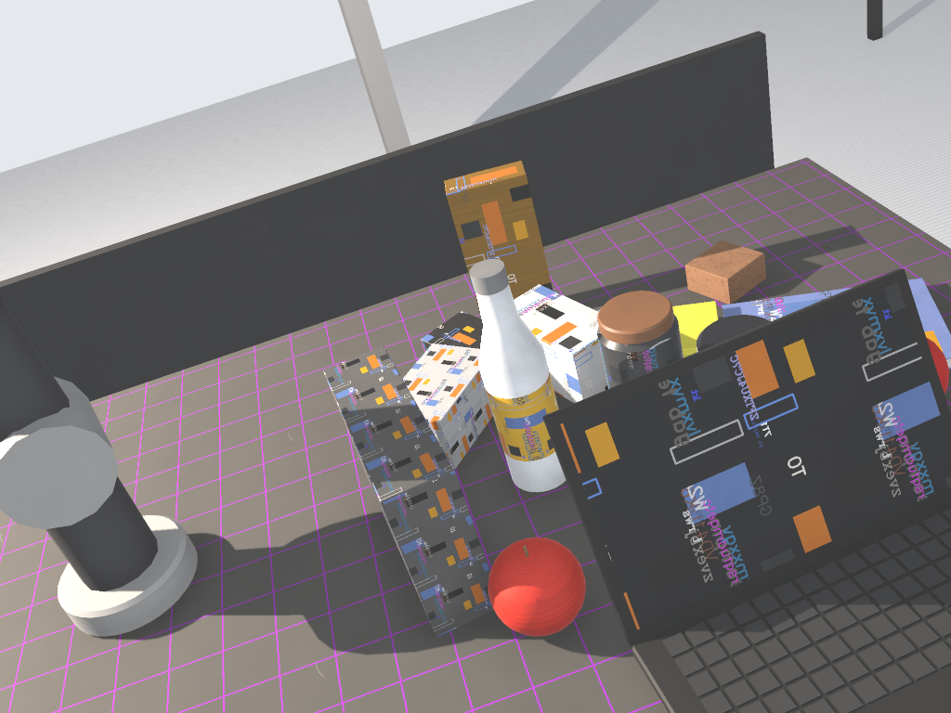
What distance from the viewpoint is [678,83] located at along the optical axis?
1325mm

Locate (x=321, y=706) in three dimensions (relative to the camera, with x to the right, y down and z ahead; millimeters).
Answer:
(-123, 280, 751)

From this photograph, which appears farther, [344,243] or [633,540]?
[344,243]

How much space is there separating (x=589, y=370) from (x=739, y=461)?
259 mm

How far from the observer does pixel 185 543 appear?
35.60 inches

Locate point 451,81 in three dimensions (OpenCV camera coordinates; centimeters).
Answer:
(-11.1, -129.0, 441.0)

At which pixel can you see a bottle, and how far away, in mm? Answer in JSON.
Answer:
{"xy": [515, 382], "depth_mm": 815}

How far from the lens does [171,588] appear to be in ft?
2.873

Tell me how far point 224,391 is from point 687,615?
2.206 ft

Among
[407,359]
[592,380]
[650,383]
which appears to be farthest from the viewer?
[407,359]

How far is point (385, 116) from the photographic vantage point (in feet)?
10.302

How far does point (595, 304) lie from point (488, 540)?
14.96 inches

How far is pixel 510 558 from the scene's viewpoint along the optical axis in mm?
736

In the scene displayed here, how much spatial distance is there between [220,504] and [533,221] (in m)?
0.458

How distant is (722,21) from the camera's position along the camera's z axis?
417.2 cm

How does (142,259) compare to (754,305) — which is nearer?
(754,305)

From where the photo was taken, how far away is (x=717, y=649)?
69.1 centimetres

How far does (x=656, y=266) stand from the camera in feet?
3.809
